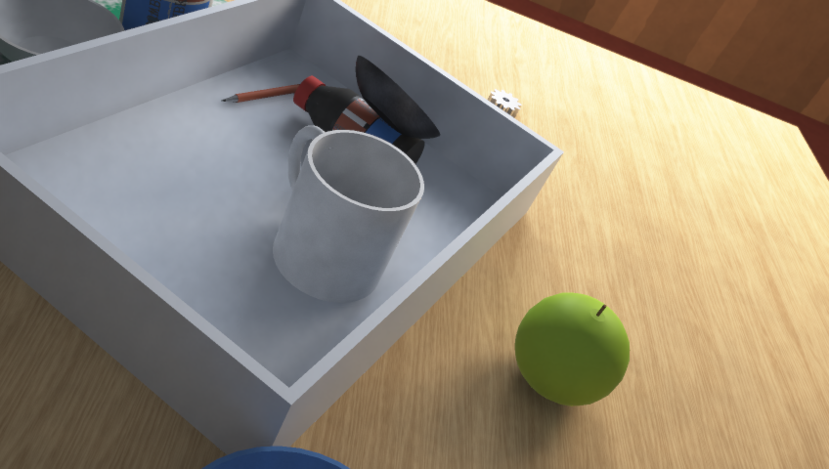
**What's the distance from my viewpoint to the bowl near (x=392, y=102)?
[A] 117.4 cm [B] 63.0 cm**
B

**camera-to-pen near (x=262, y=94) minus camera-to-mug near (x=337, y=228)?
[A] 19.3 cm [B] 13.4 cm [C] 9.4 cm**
A

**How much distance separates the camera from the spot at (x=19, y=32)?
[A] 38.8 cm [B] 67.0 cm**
B

